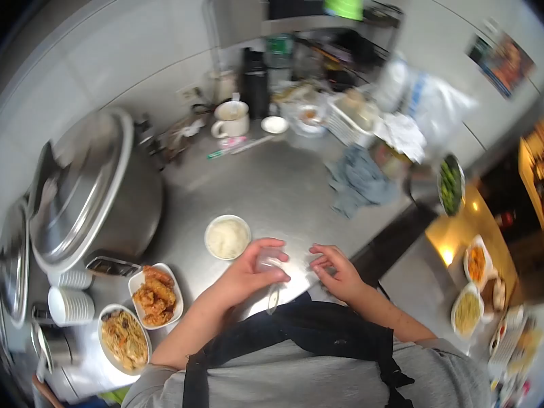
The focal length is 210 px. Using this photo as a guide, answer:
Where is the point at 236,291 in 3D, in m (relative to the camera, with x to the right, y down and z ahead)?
(-0.053, 0.128, 0.286)

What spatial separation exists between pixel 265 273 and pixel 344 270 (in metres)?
0.158

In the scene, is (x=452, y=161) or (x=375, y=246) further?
(x=375, y=246)

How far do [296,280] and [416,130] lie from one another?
0.519 metres

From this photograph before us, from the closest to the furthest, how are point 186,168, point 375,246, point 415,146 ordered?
point 415,146
point 186,168
point 375,246

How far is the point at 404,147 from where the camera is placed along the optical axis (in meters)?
0.448

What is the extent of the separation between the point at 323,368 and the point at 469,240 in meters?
0.740

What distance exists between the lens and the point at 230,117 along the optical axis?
61.2cm

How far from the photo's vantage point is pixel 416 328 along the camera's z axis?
28.4 centimetres

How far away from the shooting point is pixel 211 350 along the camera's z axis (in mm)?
213

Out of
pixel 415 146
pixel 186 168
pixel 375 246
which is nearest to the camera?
pixel 415 146

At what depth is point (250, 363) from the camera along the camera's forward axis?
19.2cm

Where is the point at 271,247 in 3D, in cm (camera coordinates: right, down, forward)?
(-0.1, 6.9, 33.1)

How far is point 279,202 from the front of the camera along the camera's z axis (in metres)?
0.557

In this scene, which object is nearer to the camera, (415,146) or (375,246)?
(415,146)

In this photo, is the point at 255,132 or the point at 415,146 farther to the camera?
the point at 255,132

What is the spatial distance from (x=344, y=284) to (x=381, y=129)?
0.405m

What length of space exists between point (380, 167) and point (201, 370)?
63.3 centimetres

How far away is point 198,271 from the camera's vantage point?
0.476m

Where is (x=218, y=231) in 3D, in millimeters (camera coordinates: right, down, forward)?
(-119, 59, 452)

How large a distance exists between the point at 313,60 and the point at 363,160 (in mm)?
500

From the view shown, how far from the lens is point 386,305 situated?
326mm

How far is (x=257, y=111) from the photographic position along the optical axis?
650mm
